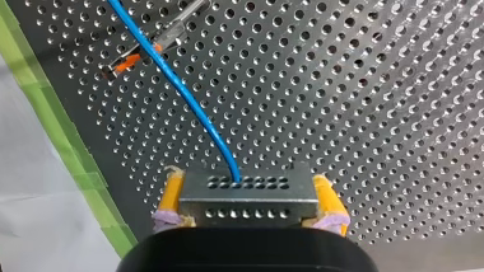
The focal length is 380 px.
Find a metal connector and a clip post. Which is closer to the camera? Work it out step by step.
Metal connector: at (271, 206), depth ≈ 11.1 cm
Clip post: at (162, 36), depth ≈ 22.8 cm
Compare the depths: 11.1 < 22.8
Answer: metal connector
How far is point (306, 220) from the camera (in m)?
0.115
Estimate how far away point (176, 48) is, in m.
0.380
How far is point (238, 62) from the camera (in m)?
0.378
